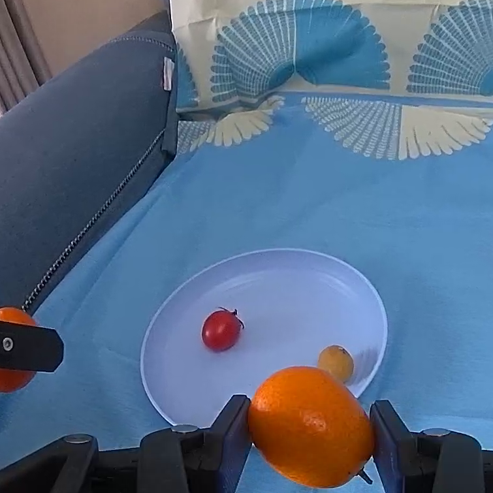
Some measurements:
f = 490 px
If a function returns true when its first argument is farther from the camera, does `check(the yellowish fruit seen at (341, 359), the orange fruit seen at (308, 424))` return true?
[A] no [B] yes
B
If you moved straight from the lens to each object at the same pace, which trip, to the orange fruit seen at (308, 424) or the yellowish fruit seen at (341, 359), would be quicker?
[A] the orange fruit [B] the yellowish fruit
A
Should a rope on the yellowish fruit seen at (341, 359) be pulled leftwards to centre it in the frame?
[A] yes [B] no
A
